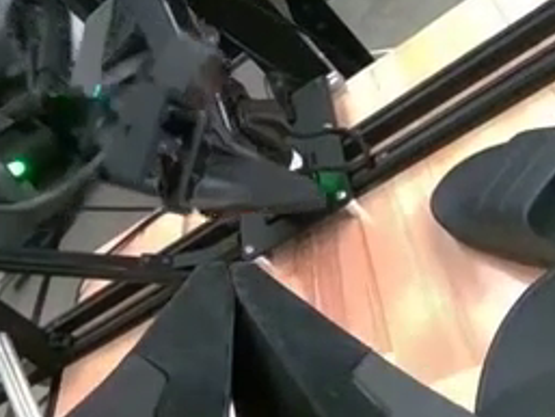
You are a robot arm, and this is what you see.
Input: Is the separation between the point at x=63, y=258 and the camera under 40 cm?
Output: no
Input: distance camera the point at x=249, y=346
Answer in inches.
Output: It's roughly 3.4 in from the lens.
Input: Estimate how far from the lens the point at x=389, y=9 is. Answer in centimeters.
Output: The depth is 262.4 cm.
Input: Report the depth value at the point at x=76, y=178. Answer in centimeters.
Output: I'd estimate 40.7 cm.
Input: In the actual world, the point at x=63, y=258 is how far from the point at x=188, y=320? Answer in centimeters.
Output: Roughly 66.5 cm in a straight line.
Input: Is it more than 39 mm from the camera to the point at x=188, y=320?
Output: yes
